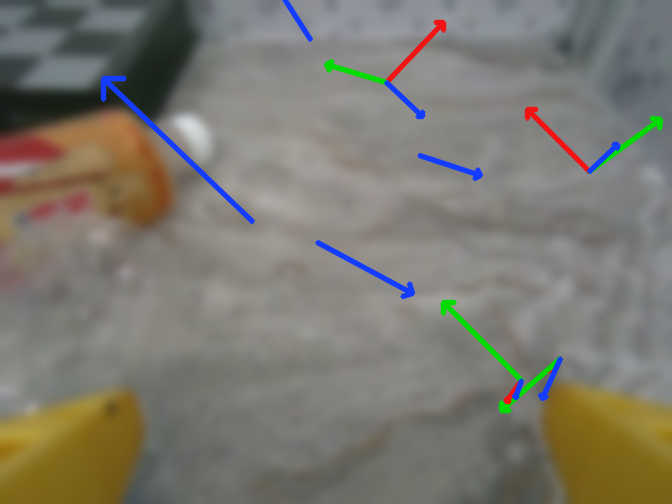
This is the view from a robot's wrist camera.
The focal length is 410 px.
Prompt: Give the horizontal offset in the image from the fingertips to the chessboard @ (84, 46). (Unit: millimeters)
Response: left: 166

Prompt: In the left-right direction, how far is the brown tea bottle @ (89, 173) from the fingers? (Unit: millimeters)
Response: left: 105

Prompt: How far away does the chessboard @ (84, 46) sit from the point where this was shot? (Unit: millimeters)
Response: 266

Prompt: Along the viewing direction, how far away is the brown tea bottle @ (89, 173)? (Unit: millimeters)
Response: 171

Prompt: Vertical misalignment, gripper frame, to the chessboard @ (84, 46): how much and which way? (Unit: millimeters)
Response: up: 81

